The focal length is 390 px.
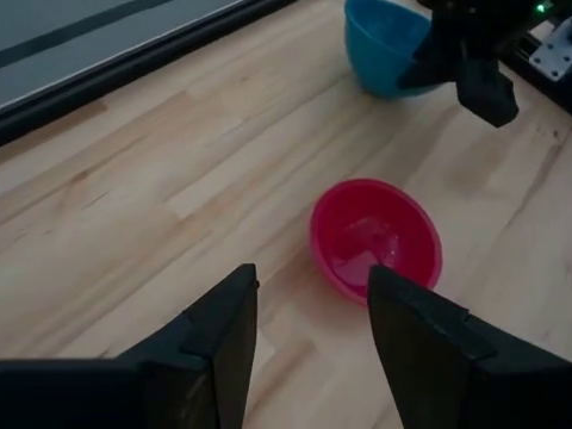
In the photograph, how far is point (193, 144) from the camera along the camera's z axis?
39.1 cm

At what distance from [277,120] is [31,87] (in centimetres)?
24.3

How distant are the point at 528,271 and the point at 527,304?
39 millimetres

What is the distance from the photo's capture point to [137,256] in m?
0.327

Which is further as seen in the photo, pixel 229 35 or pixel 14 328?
pixel 229 35

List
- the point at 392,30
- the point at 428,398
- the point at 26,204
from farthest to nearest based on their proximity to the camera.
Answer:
the point at 392,30
the point at 26,204
the point at 428,398

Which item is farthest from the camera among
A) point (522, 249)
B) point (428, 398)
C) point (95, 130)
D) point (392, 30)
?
point (392, 30)

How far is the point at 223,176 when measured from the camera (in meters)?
0.382

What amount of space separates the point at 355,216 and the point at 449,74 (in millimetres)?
157

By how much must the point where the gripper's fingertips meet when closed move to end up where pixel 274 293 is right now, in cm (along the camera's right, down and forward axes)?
(-2.0, 5.0, 23.0)

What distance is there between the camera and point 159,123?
0.393 m

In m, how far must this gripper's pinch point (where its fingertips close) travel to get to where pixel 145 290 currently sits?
0.245

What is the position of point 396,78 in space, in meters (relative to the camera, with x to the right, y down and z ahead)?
(0.117, -0.145, 0.412)

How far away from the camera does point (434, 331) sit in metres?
0.071

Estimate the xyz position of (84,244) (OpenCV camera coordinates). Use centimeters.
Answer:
(-16.9, 2.5, 32.1)

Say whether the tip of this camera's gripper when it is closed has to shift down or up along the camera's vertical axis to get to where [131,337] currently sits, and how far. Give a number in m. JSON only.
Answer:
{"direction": "down", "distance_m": 0.076}

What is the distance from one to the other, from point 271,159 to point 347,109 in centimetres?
12.7

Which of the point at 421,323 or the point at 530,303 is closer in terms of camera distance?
the point at 421,323

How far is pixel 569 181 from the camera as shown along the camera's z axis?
1.627 ft

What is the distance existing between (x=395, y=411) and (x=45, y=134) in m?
0.397

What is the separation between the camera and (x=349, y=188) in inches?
13.65

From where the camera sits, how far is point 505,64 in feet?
1.920

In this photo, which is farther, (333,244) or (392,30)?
(392,30)

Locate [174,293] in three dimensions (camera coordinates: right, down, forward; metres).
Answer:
(-0.093, 0.066, 0.320)

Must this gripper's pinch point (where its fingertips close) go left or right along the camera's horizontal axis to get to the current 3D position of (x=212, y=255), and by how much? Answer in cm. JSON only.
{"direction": "left", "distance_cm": 7.5}

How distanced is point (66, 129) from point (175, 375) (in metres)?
0.391

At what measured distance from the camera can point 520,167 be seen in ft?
1.596
